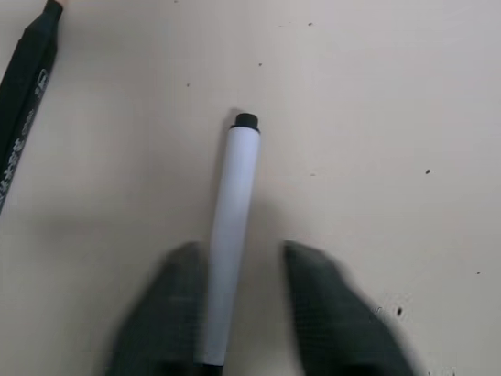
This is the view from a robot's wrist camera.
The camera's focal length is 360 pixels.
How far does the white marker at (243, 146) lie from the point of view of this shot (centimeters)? 10.5
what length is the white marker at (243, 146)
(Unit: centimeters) 7.1
